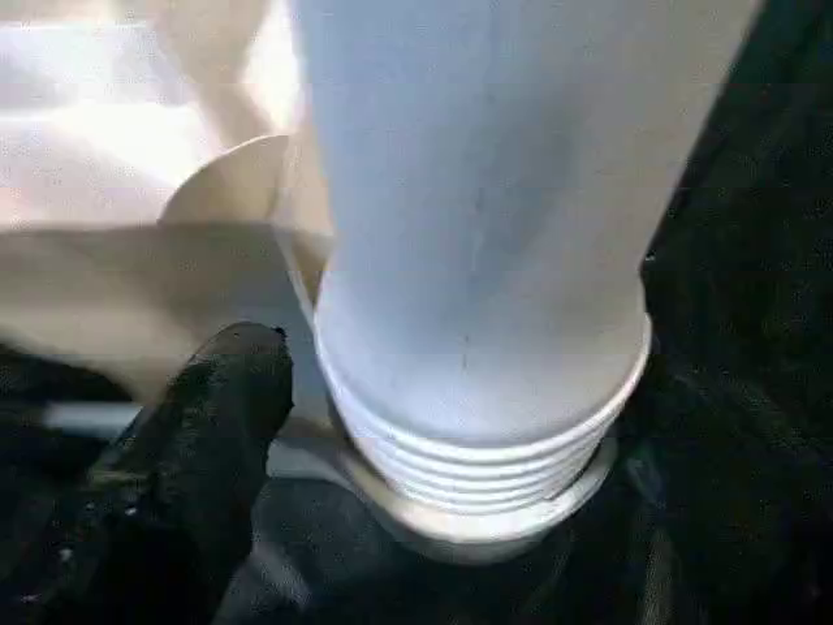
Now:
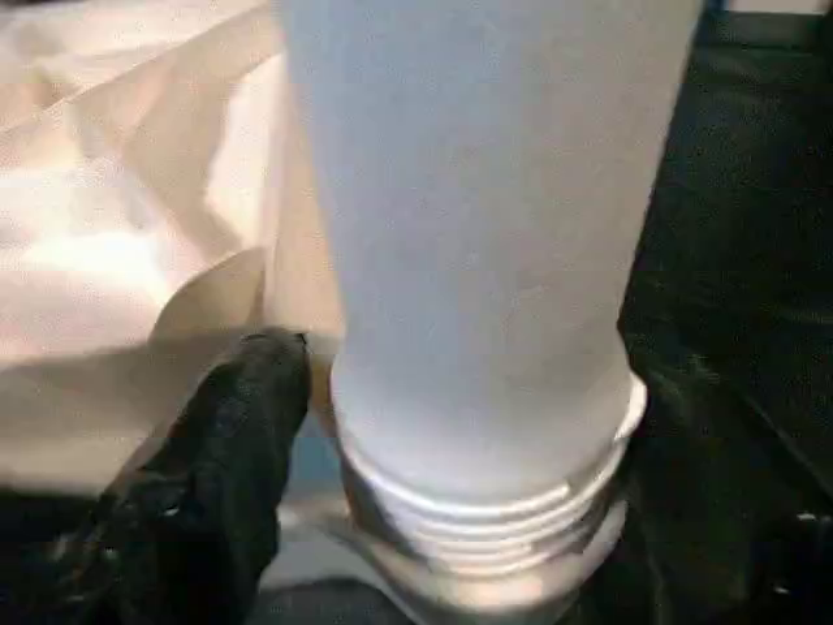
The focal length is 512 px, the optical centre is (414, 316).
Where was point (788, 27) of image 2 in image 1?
out of view
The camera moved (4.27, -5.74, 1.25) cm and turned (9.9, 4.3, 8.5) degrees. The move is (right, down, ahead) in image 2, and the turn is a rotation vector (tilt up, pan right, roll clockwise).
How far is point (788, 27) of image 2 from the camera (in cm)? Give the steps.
In image 1: out of view, so can't triangulate
Depth ≈ 34.3 cm
